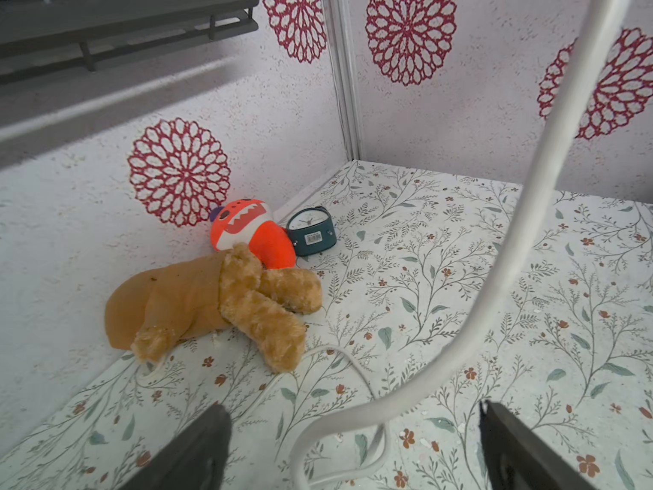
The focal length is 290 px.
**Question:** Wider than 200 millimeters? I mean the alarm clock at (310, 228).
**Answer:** No

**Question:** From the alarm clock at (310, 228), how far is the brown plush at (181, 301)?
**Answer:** Approx. 225 millimeters

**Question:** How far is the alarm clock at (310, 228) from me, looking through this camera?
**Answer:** Approx. 520 millimeters

